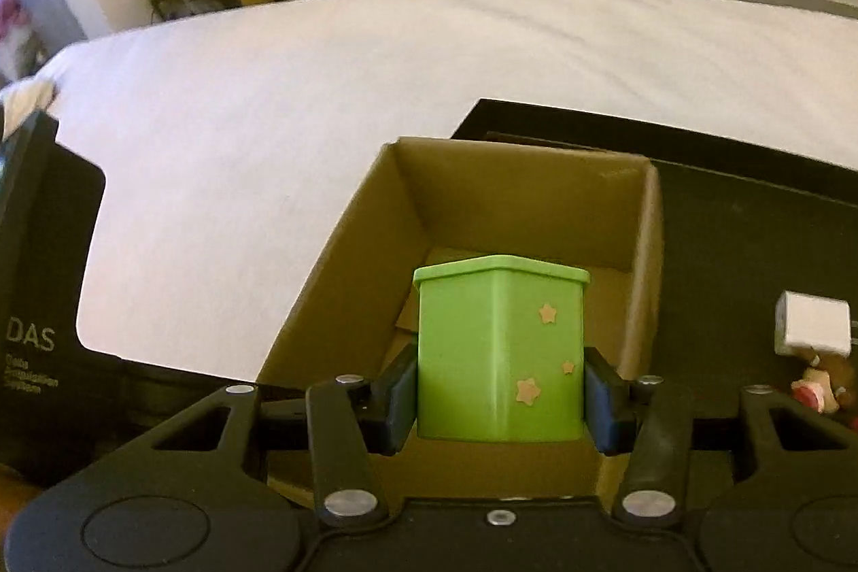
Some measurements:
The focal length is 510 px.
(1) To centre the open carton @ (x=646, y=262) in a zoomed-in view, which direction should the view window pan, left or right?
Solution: right
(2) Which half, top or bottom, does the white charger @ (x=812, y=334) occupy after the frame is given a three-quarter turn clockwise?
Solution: top
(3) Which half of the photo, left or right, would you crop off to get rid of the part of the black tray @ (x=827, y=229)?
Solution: right
